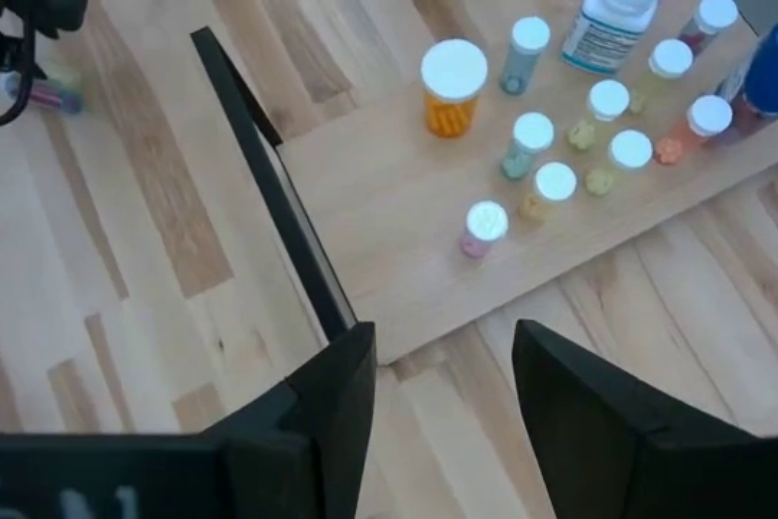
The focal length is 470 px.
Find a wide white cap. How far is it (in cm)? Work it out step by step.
Location: (455, 69)
Edges: (432, 47), (478, 93)
Span in pixels = sqrt((478 - 432)^2 + (93 - 47)^2) = 65 px
Physical span: about 4.6 cm
Distance from the camera = focal length * physical span / span in pixels = 470 * 4.6 / 65 = 33.3 cm
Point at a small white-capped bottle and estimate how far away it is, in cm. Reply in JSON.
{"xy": [532, 136], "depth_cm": 31.1}
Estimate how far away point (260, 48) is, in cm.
45.2
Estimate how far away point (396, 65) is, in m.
0.444
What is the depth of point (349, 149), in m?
0.379
